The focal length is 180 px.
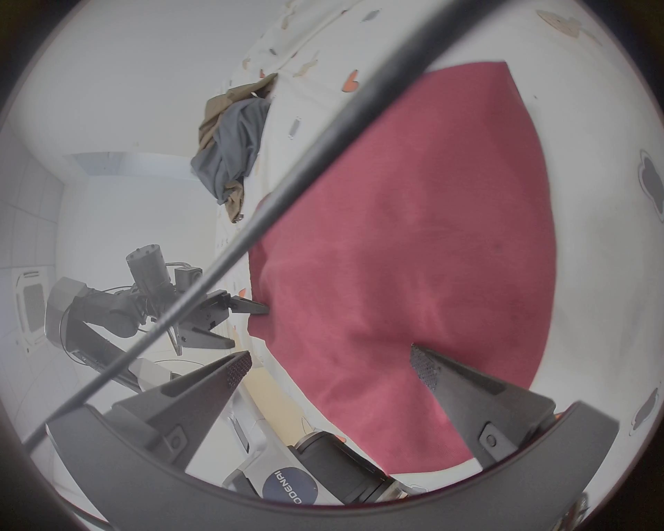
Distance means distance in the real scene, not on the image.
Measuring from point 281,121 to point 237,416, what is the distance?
662 millimetres

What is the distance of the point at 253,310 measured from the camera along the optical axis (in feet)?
0.878

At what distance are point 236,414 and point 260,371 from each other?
0.165m

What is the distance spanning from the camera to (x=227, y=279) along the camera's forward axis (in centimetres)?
65.9

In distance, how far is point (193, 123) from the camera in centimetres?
99.1

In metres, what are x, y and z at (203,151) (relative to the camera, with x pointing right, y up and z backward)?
(-0.362, 0.325, -0.387)

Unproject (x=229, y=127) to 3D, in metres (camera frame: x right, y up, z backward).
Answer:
(-0.264, 0.360, -0.352)

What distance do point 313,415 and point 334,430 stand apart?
52 mm

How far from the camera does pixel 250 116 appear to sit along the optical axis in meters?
0.354

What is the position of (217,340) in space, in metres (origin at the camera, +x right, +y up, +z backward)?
(-0.123, -0.079, -0.165)

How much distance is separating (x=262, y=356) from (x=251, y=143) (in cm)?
54.9

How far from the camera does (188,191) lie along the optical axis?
2.439 meters

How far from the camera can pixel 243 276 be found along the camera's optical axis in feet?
1.553

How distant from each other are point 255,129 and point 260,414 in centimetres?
66.9

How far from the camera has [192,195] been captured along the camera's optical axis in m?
2.480

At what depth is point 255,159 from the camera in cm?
42.2

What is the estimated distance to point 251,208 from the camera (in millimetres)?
422
